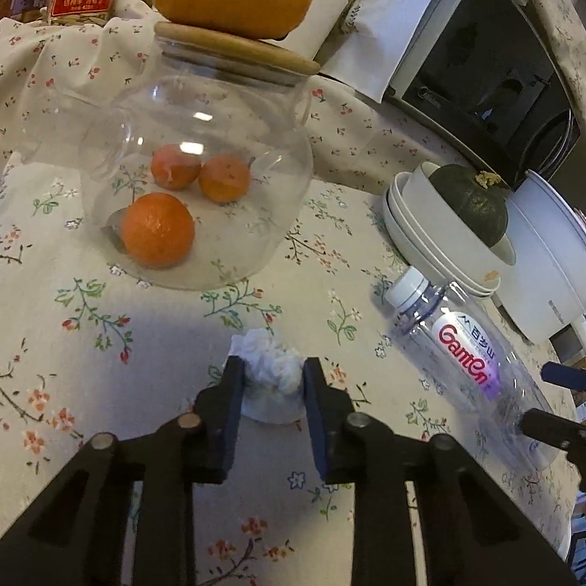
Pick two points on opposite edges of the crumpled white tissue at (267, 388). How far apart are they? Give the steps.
Real size: about 4.2 cm
Endpoints: (266, 329), (268, 424)
Size in pixels = sqrt((268 - 266)^2 + (424 - 329)^2) = 95 px
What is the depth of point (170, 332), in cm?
12.8
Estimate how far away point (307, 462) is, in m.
0.116
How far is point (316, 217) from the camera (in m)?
0.234
